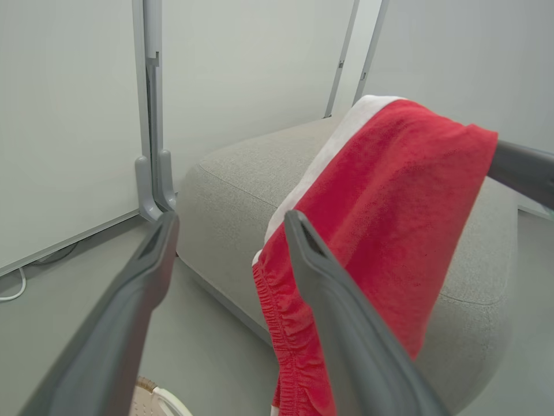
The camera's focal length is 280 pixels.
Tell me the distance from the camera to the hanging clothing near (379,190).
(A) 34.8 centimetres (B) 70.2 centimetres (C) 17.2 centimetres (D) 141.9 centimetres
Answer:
(C) 17.2 centimetres
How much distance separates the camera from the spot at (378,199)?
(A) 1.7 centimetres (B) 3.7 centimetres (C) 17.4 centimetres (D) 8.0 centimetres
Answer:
(C) 17.4 centimetres
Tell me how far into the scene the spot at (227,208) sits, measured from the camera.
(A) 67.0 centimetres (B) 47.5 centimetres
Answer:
(B) 47.5 centimetres
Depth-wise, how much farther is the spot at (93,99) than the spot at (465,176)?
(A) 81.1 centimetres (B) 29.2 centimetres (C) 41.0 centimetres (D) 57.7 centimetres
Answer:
(C) 41.0 centimetres
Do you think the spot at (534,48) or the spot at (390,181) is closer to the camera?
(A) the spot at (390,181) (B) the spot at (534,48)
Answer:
(A) the spot at (390,181)
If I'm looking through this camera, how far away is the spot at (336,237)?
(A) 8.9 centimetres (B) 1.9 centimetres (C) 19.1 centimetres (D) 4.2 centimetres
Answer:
(C) 19.1 centimetres
